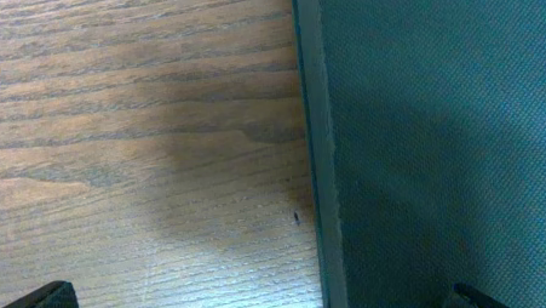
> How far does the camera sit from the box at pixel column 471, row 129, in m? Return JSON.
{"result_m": 0.101}
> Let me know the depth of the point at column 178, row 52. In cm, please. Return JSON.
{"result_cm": 19.4}
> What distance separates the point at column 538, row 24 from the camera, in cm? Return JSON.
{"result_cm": 10.4}
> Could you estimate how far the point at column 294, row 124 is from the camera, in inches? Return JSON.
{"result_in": 7.4}
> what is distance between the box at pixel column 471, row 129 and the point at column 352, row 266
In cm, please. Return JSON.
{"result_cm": 4.5}
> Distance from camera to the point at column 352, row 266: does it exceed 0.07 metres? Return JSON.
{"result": true}
